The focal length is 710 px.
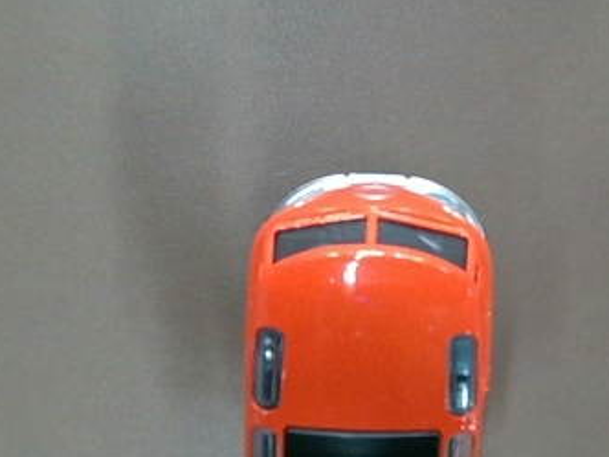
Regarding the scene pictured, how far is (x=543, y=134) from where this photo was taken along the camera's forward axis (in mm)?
169

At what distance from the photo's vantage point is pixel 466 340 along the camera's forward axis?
11.9 centimetres

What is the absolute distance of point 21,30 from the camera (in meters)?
0.174

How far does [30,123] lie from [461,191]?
0.102 metres

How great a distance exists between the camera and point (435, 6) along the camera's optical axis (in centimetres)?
16.8

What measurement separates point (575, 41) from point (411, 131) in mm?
46

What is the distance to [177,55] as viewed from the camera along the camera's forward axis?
0.172 meters

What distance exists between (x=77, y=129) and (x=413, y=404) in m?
0.105

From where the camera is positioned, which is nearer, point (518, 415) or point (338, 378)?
point (338, 378)

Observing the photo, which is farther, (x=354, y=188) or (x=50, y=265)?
(x=50, y=265)

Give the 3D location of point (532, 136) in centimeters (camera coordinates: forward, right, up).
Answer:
(16.9, 5.6, 2.3)

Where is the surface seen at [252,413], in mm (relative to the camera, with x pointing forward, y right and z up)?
(125, -9, -32)

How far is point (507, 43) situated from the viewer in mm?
167

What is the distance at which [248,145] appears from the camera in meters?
0.173

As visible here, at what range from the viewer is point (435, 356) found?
118 mm

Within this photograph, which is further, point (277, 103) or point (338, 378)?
point (277, 103)

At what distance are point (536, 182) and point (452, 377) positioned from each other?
0.231 ft

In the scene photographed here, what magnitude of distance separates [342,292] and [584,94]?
0.295 ft

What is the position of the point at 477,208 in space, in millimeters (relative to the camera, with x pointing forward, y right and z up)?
(171, 43, 5)

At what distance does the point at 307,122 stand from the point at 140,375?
7.3cm

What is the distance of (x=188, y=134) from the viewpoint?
173 mm
